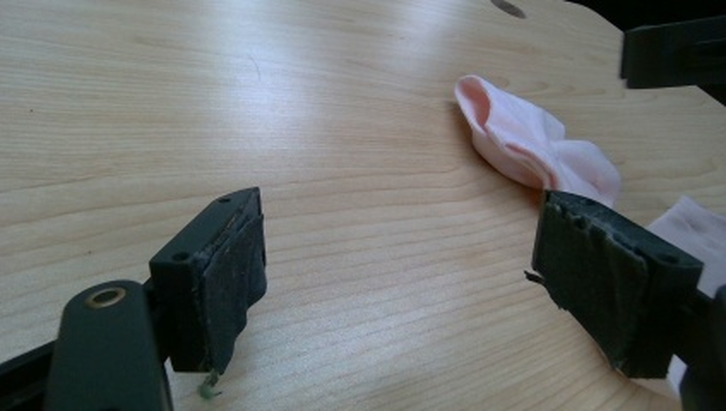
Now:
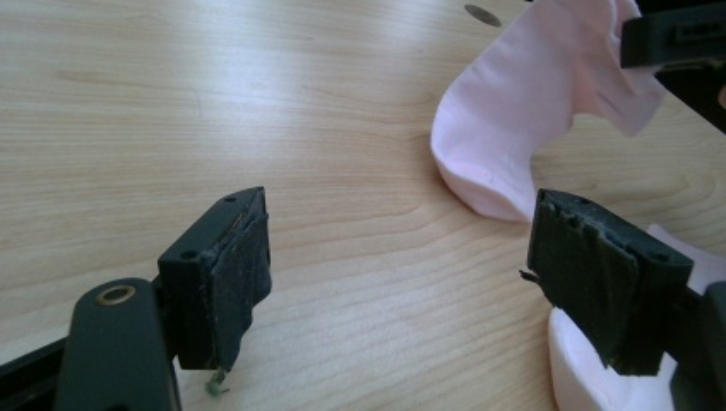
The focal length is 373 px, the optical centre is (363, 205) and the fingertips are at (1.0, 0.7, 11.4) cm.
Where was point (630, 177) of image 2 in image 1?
[658, 156]
